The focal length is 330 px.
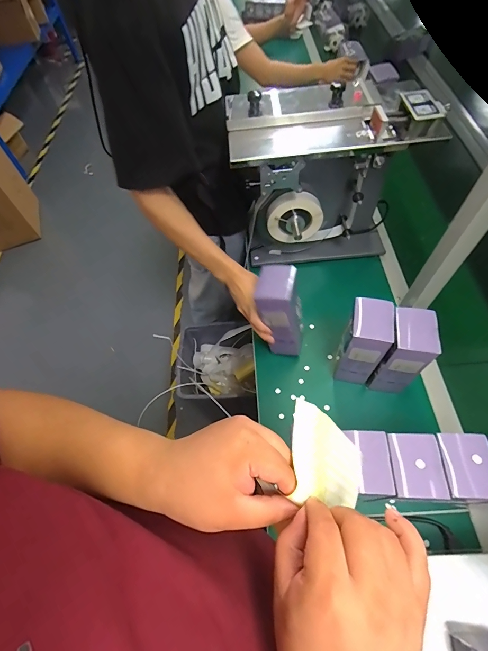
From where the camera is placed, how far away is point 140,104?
53.4 centimetres

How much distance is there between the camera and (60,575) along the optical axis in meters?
0.184

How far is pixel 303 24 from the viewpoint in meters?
1.585

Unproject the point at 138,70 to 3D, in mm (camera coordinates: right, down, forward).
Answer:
(-157, -381, 486)

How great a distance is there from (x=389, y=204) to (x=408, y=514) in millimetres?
730

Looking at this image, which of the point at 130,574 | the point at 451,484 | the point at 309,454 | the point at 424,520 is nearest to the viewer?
the point at 130,574

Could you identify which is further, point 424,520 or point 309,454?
point 424,520

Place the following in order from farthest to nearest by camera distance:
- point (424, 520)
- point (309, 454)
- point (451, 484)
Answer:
1. point (424, 520)
2. point (451, 484)
3. point (309, 454)

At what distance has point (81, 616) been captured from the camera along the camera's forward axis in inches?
7.03

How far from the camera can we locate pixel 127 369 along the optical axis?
216.2 centimetres

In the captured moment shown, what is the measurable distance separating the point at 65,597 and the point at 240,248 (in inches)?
30.49

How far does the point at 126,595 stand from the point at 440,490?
393 mm

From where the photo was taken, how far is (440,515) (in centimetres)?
55.2

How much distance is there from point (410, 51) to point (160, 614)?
1.969m

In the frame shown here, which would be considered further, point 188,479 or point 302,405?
point 302,405

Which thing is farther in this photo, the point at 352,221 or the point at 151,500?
the point at 352,221

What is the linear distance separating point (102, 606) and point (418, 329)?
0.524 m

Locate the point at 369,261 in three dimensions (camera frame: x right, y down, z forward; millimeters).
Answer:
(324, -166, 839)

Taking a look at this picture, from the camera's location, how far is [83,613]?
18.0cm

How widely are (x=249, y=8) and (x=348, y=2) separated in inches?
18.69

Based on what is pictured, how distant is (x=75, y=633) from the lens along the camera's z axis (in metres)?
0.172

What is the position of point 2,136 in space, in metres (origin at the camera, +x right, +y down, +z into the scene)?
(-1.610, -1.257, 2.167)

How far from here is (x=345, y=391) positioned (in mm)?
675
